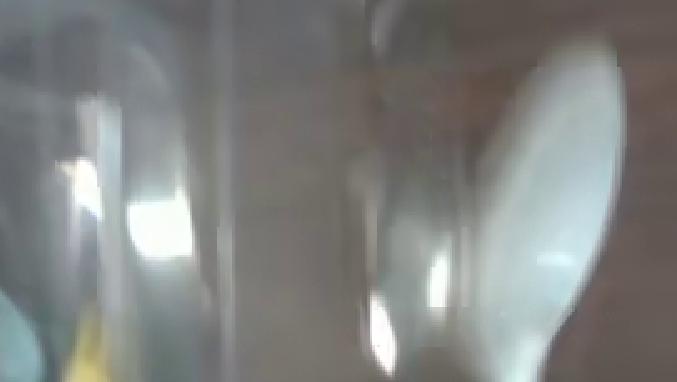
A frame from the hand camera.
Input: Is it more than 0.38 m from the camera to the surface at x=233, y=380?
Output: no
